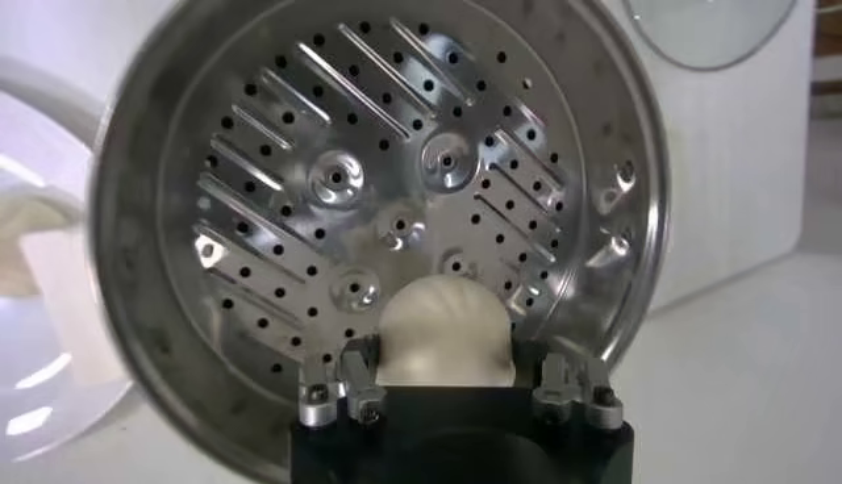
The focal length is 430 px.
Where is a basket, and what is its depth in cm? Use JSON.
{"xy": [382, 196], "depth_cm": 28.0}
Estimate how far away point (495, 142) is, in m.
0.29
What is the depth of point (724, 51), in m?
0.51
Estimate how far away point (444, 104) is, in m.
0.28
